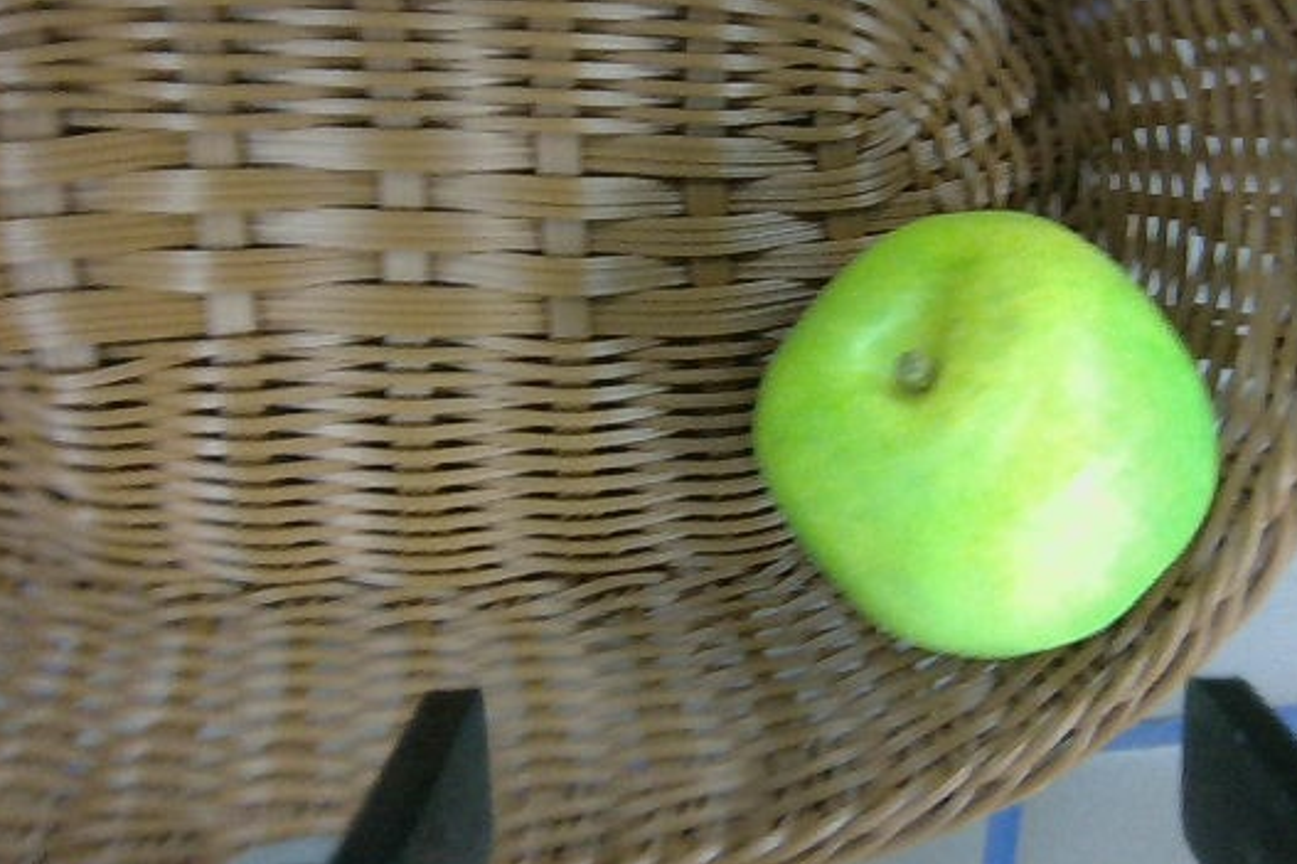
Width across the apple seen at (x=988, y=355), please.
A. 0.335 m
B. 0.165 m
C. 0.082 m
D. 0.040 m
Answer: C. 0.082 m
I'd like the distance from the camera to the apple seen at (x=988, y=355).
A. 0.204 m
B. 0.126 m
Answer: A. 0.204 m
